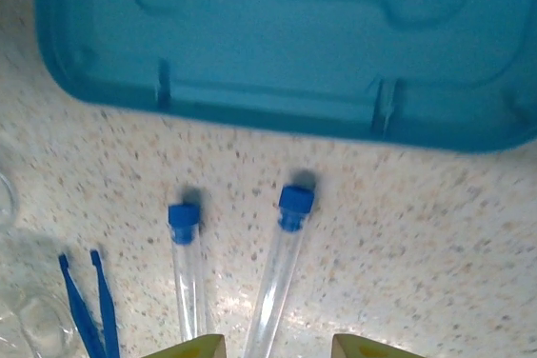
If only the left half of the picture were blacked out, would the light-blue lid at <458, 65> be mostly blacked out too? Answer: no
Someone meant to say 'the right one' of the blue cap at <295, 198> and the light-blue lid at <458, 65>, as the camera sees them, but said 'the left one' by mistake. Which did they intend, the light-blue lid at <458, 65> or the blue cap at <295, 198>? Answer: the light-blue lid
